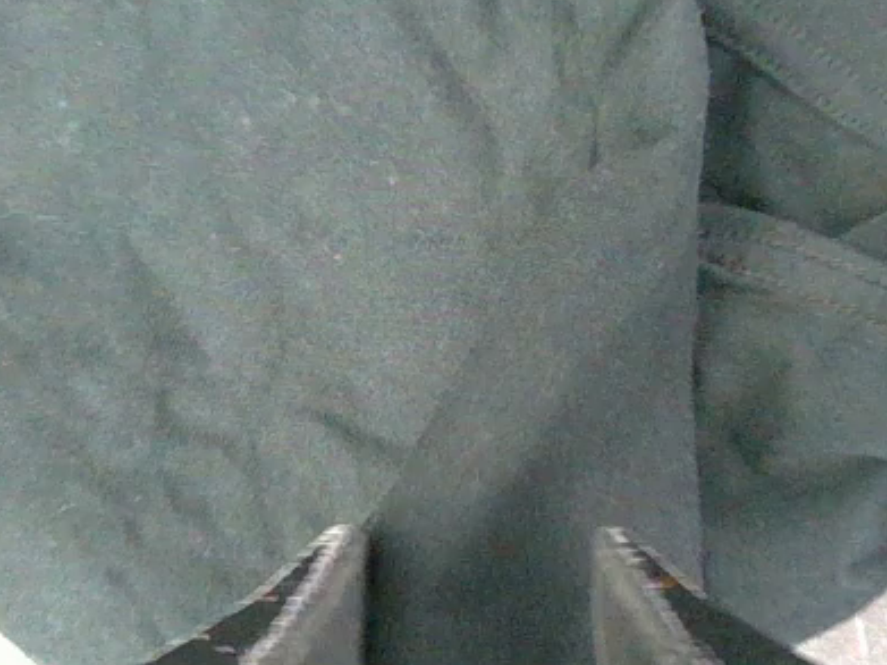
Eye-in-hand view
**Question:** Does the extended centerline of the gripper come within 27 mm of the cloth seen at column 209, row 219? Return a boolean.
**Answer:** false

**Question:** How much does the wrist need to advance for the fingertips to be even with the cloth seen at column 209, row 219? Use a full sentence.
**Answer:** The gripper's remaining advance to be level with the cloth seen at column 209, row 219 is 7.0 cm.

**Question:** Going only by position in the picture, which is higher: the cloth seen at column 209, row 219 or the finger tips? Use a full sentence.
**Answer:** In the picture, the cloth seen at column 209, row 219 appears higher than the finger tips.

